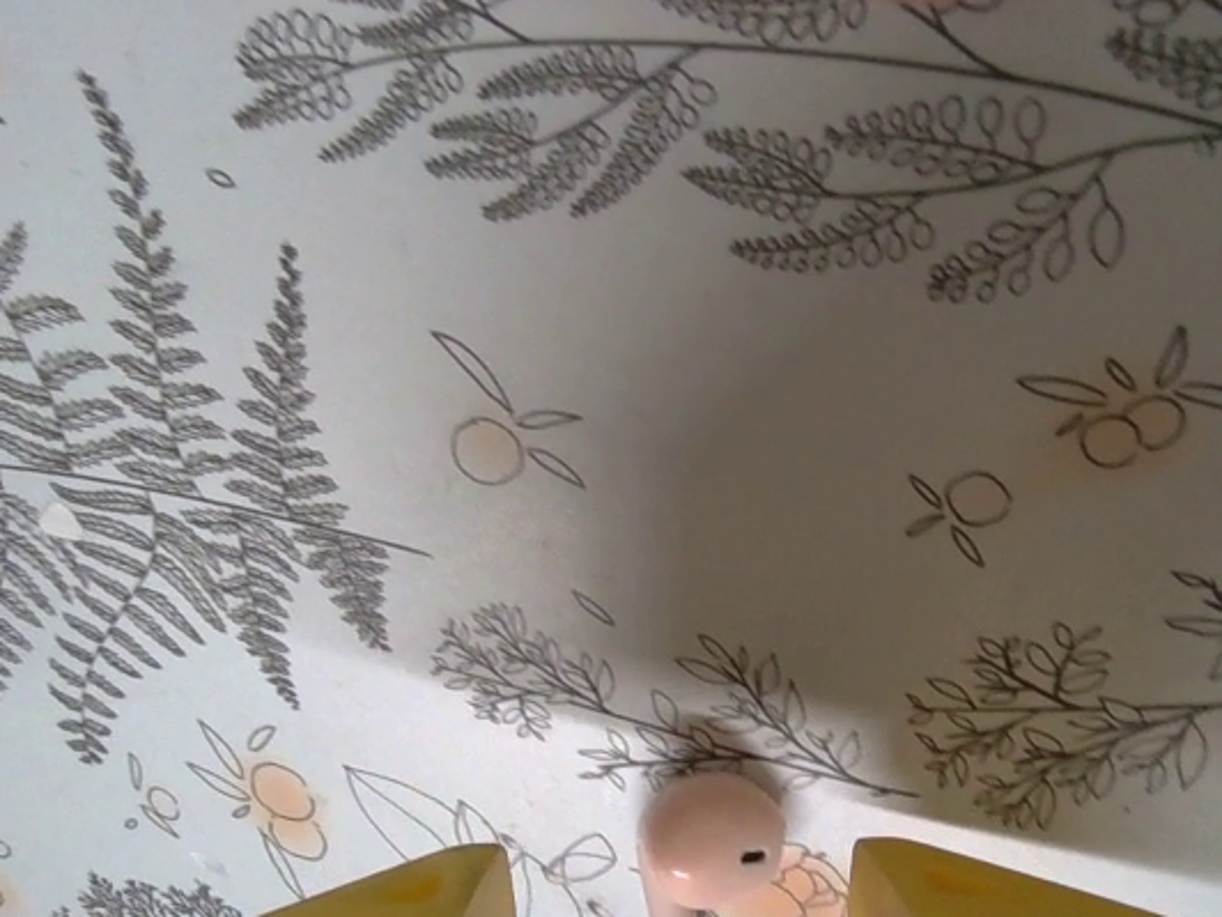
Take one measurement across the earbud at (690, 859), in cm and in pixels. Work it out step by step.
Actual size ≈ 1.4 cm
Edge pixels: (643, 818), (735, 898)
Apparent size = √((735 - 643)² + (898 - 818)²) = 122 px
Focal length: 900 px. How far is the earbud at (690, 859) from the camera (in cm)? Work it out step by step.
Distance = focal length · actual size / apparent size = 900 · 1.4 / 122 = 10.3 cm
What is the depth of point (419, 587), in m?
0.110
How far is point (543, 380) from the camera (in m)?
0.095
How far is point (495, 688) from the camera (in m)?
0.113
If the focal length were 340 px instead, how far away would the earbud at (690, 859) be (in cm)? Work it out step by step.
Distance = focal length · actual size / apparent size = 340 · 1.4 / 122 = 3.9 cm
